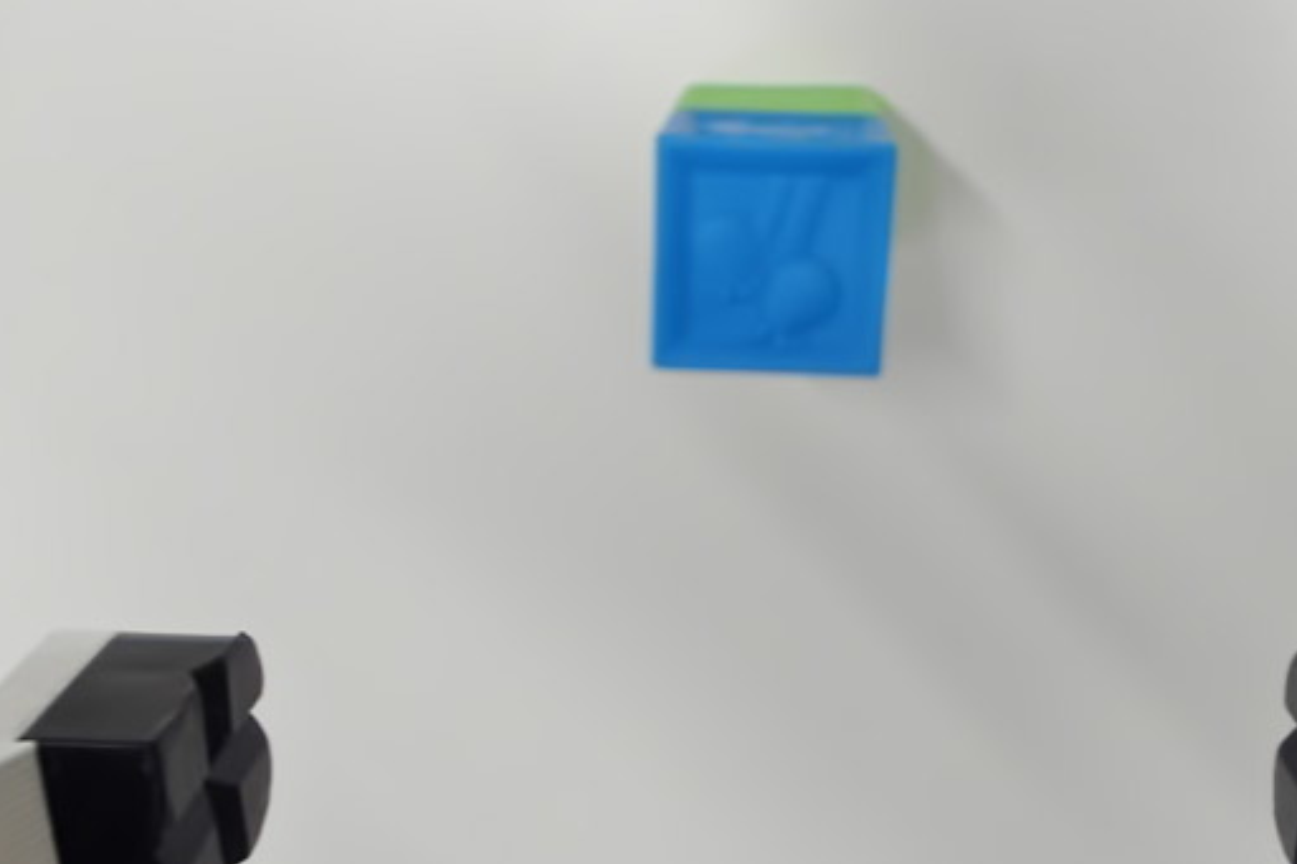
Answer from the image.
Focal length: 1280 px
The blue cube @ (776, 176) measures 53 millimeters across.
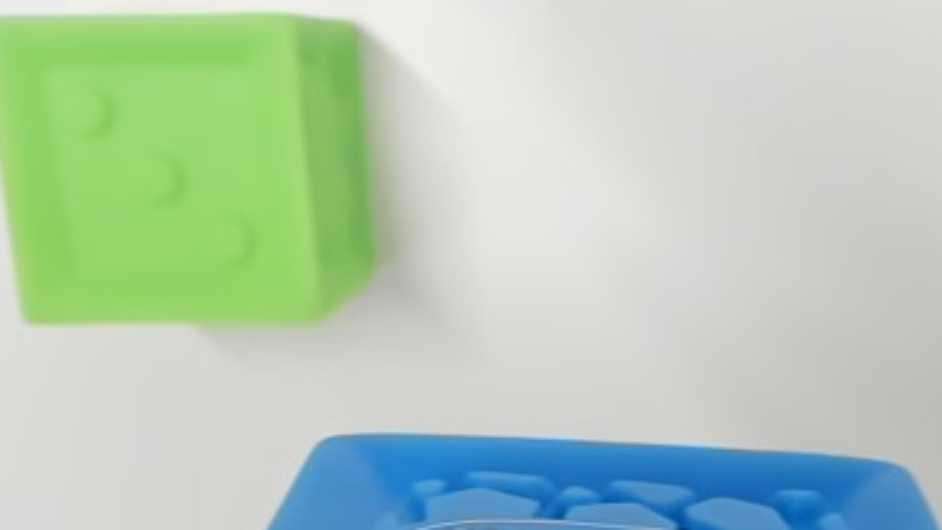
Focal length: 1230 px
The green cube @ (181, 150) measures 68 millimeters across.
